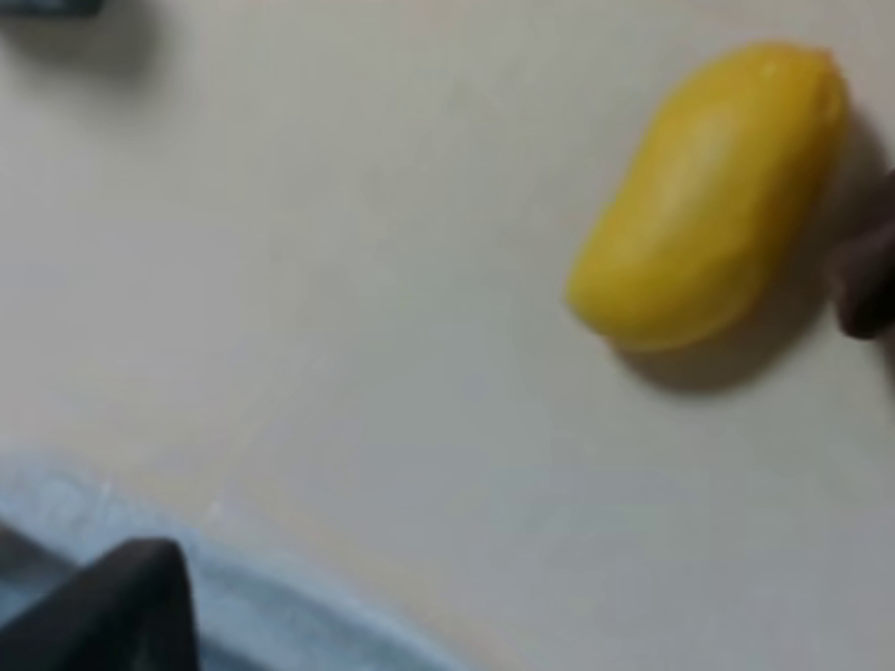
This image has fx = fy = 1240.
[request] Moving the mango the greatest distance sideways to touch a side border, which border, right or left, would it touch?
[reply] Left
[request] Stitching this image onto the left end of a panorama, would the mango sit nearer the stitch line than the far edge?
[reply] Yes
